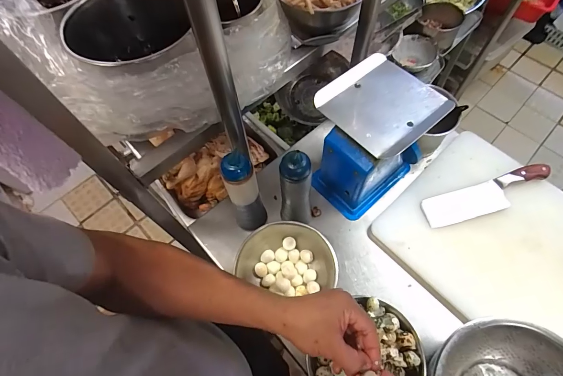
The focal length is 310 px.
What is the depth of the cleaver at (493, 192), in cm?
62.4
